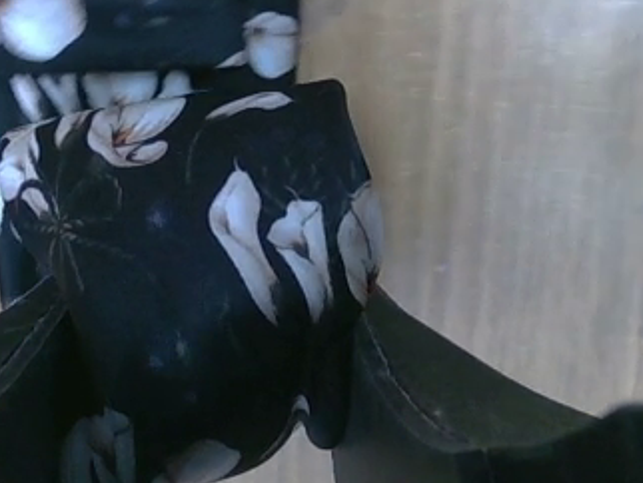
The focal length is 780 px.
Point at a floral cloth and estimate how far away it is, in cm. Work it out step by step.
Pixel: (202, 226)
Endpoints: (168, 98), (240, 472)
Apparent size = sqrt((240 - 168)^2 + (472 - 98)^2) = 381 px
Real size ≈ 5.3 cm
Distance from the camera = focal length * real size / apparent size = 780 * 5.3 / 381 = 10.9 cm
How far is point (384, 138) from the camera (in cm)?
14.6
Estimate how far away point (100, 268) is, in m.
0.104
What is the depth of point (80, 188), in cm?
10.9
